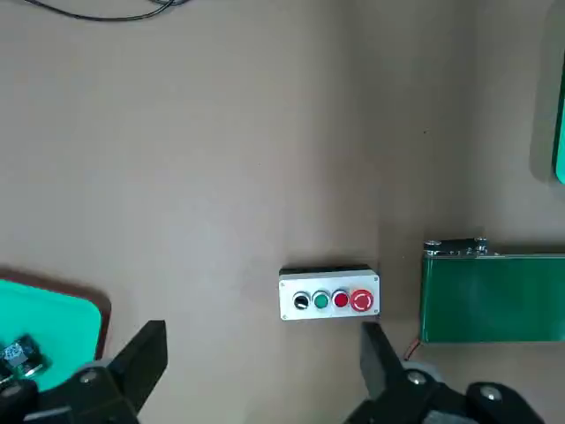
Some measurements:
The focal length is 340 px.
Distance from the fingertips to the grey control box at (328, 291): 43.6cm.
